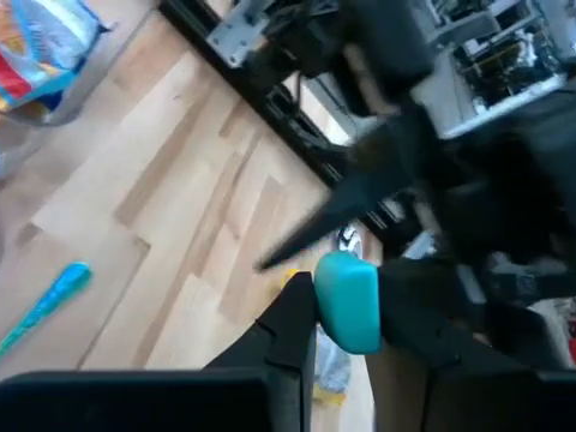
The spot at (x=283, y=124) has a depth from the camera of 57.2 centimeters.
The spot at (x=561, y=27) lies at roughly 443.4 centimeters from the camera.
The segment joining the spot at (x=381, y=19) and the spot at (x=370, y=349) has a length of 12.3 centimeters.
Of the spot at (x=353, y=204) and the spot at (x=370, y=349), the one with the larger depth is the spot at (x=353, y=204).
The segment joining the spot at (x=353, y=204) and the spot at (x=561, y=27) has a length of 578.3 centimeters.
Judging by eye, the spot at (x=354, y=57) is 17.1 centimeters from the camera.
The distance from the camera to the spot at (x=381, y=19) comes out to 14.6 centimeters.
From where the picture was taken, the spot at (x=381, y=181) is about 15.5 centimeters away.
